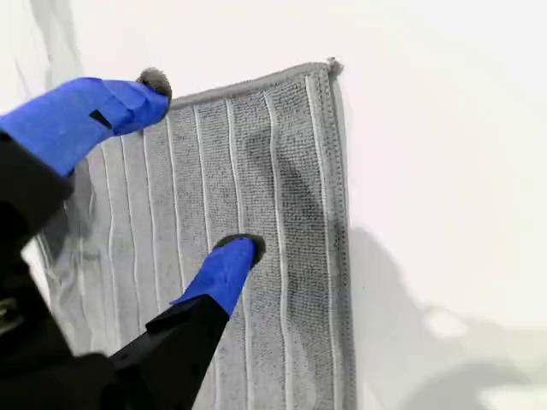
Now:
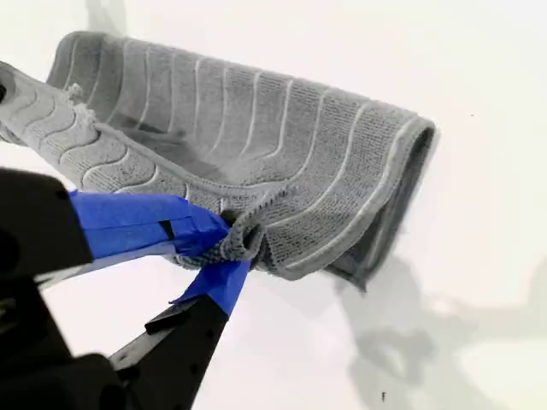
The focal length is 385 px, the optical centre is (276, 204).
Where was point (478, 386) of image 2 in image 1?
out of view
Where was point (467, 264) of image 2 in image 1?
out of view
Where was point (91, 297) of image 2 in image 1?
out of view
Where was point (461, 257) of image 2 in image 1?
out of view
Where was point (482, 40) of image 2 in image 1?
out of view
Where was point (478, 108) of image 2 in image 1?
out of view
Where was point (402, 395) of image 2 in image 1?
out of view
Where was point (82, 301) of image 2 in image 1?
out of view
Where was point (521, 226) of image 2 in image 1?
out of view
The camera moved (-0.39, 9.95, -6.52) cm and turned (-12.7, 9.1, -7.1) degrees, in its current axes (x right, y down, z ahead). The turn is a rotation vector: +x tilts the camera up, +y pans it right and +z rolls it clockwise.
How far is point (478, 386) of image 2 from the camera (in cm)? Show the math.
In image 1: out of view, so can't triangulate
Depth ~ 18.1 cm
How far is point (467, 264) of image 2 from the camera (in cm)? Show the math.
In image 1: out of view, so can't triangulate
Depth ~ 18.3 cm
